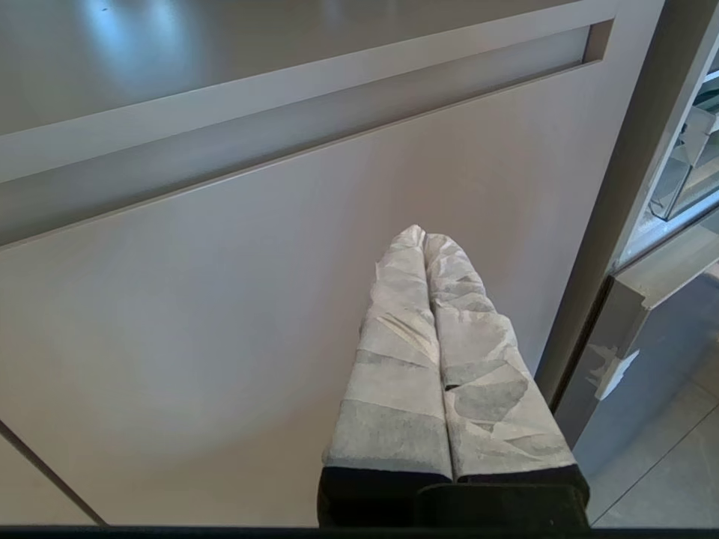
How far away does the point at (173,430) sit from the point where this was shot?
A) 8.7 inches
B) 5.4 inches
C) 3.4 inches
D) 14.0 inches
D) 14.0 inches
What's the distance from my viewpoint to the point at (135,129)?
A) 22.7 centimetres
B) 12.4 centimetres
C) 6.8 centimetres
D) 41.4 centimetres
A) 22.7 centimetres
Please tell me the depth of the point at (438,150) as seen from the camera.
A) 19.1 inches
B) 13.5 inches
B) 13.5 inches
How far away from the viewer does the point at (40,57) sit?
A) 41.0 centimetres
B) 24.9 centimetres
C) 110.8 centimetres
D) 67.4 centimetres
B) 24.9 centimetres
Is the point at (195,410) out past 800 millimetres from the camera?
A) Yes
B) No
B) No
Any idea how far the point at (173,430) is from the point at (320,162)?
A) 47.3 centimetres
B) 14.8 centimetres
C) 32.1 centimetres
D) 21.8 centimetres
D) 21.8 centimetres
